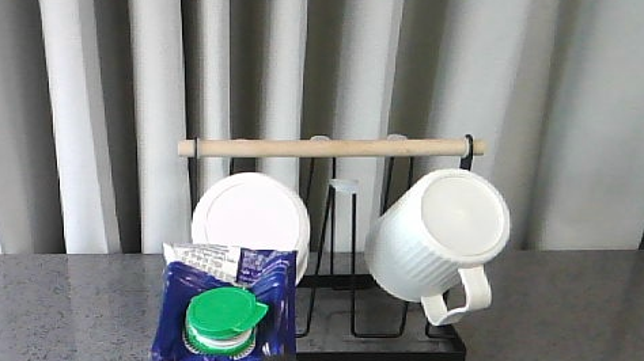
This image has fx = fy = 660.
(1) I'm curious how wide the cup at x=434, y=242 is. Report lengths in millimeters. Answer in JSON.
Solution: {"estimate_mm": 111}
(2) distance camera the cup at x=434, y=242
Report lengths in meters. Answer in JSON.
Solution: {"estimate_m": 0.47}
